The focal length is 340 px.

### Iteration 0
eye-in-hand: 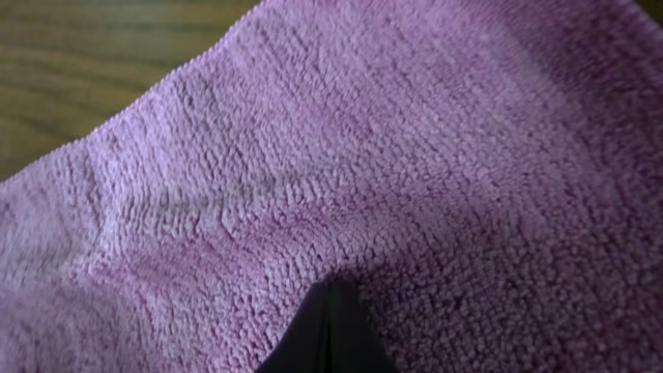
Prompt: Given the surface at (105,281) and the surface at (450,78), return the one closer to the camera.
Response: the surface at (450,78)


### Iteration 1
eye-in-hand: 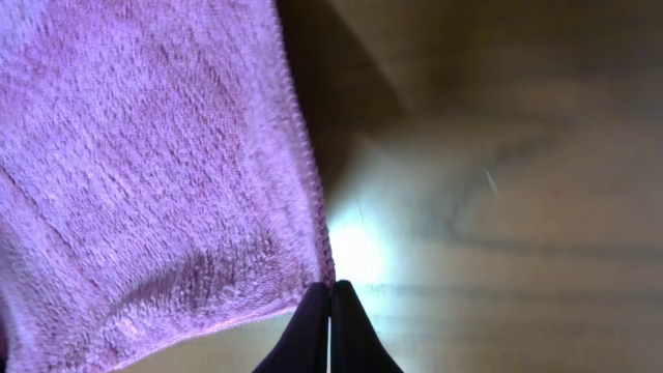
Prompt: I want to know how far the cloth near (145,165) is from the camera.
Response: approximately 6 inches

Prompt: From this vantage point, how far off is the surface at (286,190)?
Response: approximately 5 inches

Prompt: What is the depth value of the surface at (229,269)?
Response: approximately 6 inches

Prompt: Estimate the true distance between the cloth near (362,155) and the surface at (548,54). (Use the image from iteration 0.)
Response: approximately 2 inches

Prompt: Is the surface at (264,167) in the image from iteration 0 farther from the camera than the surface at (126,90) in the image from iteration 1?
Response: no

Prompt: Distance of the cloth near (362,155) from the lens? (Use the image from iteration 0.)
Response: approximately 4 inches

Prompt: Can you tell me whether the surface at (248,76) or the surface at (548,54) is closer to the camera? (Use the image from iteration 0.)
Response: the surface at (548,54)

